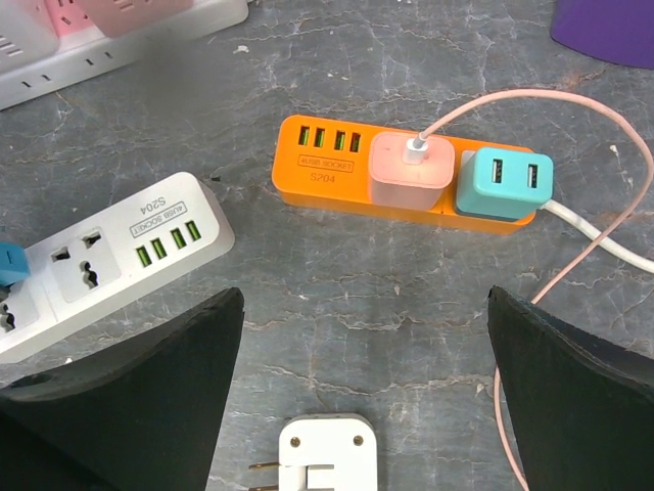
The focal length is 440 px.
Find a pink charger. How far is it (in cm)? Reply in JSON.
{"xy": [408, 184], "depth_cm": 21.8}
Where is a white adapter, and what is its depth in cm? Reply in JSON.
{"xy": [161, 232], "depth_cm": 25.4}
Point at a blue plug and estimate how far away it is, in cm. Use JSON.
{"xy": [505, 176], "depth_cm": 21.6}
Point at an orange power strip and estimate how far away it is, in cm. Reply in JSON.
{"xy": [321, 152], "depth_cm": 26.3}
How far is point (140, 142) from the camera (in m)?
0.29
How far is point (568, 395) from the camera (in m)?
0.09
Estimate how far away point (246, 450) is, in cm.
26.3
